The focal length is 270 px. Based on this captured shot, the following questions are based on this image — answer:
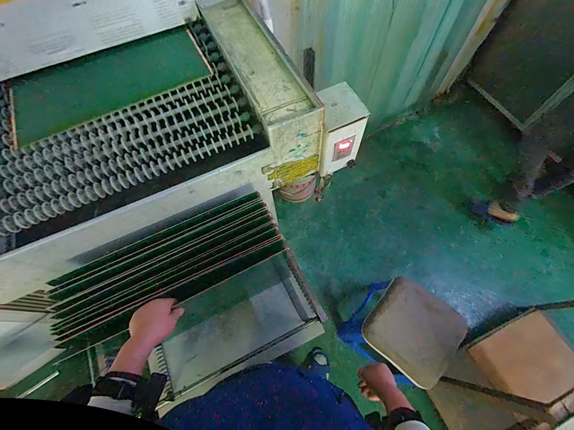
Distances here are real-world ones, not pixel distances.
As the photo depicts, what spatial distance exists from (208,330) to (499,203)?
167.5cm

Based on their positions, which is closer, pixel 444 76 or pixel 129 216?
pixel 129 216

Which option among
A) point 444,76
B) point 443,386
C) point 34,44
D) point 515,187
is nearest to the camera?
point 34,44

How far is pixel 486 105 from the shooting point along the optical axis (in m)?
1.91

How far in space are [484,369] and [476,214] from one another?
808 millimetres

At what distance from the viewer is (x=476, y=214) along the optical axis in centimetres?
154.2

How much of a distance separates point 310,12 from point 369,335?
4.097 ft

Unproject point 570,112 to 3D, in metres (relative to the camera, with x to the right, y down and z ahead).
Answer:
(1.487, -0.536, 1.393)

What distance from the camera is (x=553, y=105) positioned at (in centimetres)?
149.8

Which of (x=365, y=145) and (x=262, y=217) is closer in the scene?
(x=262, y=217)

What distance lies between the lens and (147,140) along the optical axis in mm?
705

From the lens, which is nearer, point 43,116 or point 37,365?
point 43,116

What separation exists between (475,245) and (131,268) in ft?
5.51

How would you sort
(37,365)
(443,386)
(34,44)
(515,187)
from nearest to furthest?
(34,44), (443,386), (37,365), (515,187)

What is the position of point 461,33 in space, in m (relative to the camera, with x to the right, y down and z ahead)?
(0.993, -1.034, 1.510)

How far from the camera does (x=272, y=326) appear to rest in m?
0.96

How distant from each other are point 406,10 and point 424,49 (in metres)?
0.35

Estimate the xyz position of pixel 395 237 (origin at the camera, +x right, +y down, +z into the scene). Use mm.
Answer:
(654, 137, 1594)

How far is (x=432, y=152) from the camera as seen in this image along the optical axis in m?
1.79

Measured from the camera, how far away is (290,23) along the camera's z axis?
1.02 m

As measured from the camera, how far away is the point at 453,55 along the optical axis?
162.6cm

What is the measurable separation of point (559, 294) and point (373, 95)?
4.543 feet

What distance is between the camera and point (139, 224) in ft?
2.27
